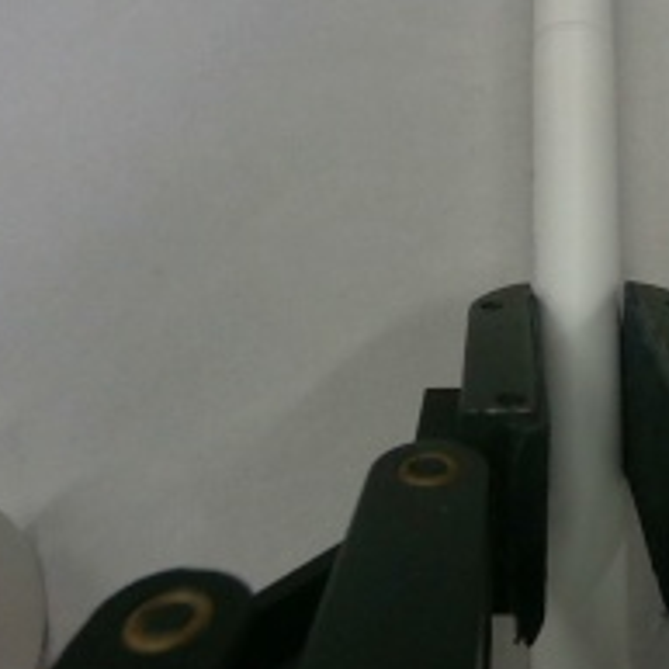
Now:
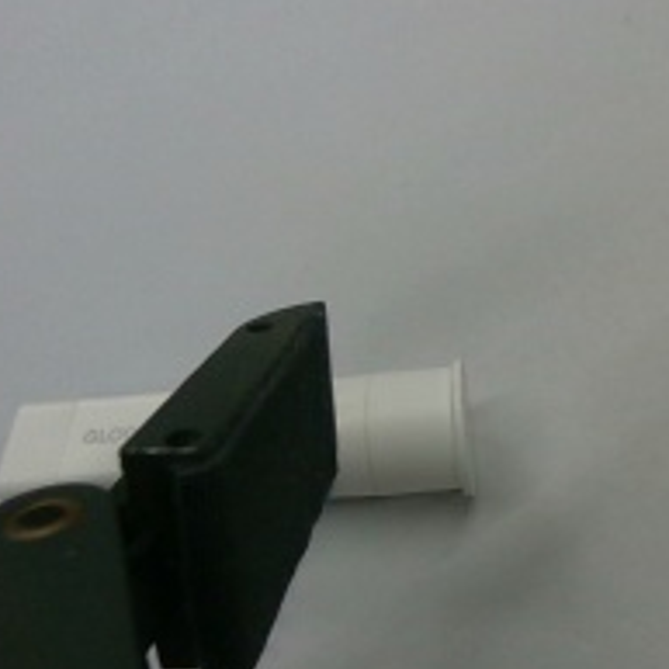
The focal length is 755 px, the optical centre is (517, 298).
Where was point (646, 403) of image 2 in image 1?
[306, 440]
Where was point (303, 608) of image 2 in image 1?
out of view
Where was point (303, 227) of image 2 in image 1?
out of view
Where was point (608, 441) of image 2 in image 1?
[250, 518]
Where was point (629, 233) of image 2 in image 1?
[272, 136]
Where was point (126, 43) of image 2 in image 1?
out of view
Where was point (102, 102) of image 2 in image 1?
out of view
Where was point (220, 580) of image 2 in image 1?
on the gripper
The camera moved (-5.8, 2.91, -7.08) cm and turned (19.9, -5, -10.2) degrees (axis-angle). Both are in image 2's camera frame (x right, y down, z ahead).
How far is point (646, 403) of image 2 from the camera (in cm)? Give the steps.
Match in image 1: (306, 440)
Lens distortion: small
With the camera's turn undone = (306, 440) rotated by (-19.9, 5, 10.2) degrees = (305, 694)
Parallax in x = 305 - 646 = -341 px
Pixels from centre = 305 - 517 = -212 px
Depth = (focal length * move right - pixels from centre * move ahead) / parallax = (755 * (-5.8) - (-212) * (-7.08)) / (-341) = (-4379 - 1500.96) / (-341) = -5879.96 / (-341) = 17.2 cm
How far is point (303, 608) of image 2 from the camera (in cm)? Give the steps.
Match in image 1: out of view, so can't triangulate
Depth ~ 14.6 cm
